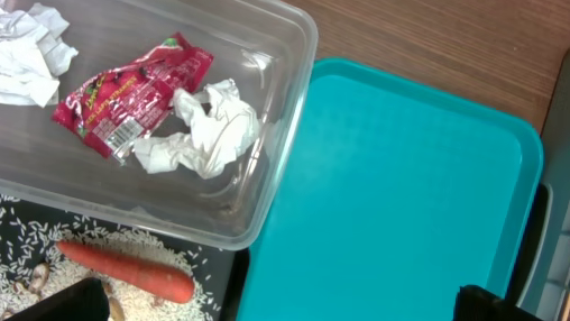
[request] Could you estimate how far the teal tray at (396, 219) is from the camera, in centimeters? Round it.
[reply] It's about 40 cm away.
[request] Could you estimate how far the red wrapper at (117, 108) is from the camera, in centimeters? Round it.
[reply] It's about 32 cm away.
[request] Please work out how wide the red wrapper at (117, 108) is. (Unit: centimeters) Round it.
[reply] roughly 6 cm
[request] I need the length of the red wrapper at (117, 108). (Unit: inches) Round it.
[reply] Somewhere around 5 in.
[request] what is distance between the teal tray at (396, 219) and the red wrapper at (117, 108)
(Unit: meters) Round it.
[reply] Somewhere around 0.30 m.
